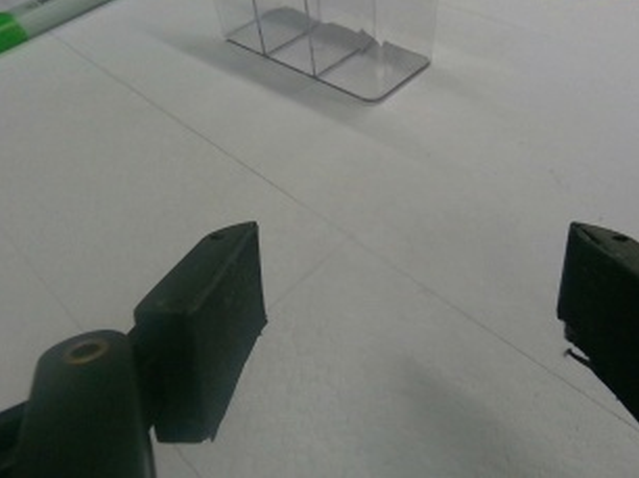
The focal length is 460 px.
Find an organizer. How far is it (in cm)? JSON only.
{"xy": [345, 28], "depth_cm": 23.1}
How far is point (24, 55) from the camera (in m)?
0.28
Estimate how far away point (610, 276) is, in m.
0.08
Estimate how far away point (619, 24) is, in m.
0.30
